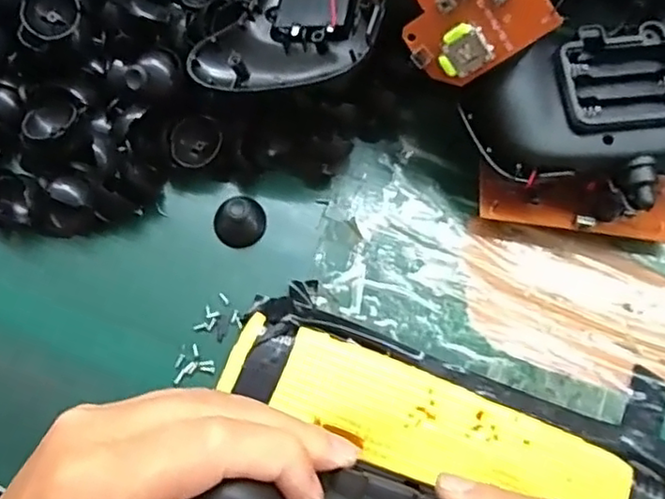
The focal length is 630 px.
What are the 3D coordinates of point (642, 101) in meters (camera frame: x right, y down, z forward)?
(0.134, -0.066, 0.299)

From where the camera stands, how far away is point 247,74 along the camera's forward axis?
30.2 centimetres

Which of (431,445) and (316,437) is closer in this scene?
(316,437)

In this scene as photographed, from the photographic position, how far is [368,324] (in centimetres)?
31.1

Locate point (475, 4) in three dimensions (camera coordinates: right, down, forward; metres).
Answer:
(0.059, -0.106, 0.279)

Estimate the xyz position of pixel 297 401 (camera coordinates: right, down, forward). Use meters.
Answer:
(-0.017, 0.067, 0.282)

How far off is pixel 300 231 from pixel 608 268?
0.491ft

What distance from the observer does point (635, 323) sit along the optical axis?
321mm

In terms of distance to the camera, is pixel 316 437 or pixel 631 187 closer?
pixel 316 437

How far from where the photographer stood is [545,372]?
30.8cm

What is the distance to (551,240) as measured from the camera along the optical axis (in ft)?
1.082

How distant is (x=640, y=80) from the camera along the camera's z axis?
30.4cm

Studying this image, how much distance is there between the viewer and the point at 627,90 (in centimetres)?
30.2

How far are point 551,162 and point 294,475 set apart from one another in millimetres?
188

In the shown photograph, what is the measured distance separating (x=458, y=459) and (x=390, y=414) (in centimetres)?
3.2

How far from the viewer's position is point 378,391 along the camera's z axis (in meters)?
0.286

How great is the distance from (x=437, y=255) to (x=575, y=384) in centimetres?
8.3

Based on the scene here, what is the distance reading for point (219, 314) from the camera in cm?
30.6

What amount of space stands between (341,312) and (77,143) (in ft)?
0.517

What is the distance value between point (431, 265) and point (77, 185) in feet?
0.599

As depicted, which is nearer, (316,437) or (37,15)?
(316,437)
